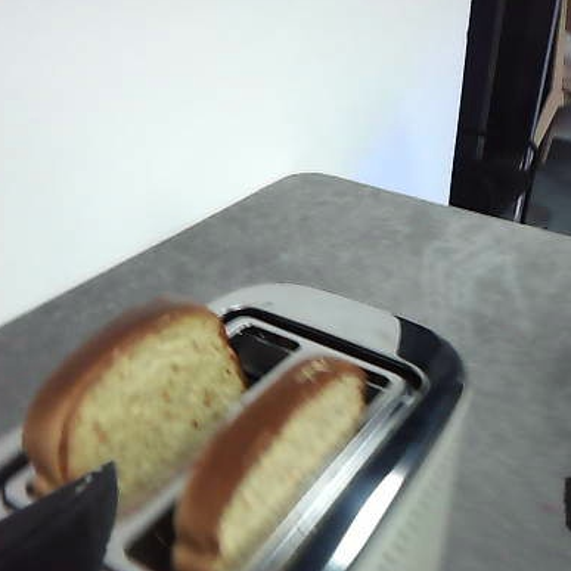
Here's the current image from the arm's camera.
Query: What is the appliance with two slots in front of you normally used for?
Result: Browning slices of bread
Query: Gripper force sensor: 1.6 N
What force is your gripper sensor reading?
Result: 1.6 N
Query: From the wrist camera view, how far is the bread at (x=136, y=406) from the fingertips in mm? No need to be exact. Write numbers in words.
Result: one hundred seventy-five millimetres
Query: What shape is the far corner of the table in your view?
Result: The far corner of the table is rounded.
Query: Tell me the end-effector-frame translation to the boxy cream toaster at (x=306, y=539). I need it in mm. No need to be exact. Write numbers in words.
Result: left by fifteen millimetres, down by eighty-two millimetres and forward by ninety-three millimetres
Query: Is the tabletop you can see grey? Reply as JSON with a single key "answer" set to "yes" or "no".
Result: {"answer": "yes"}
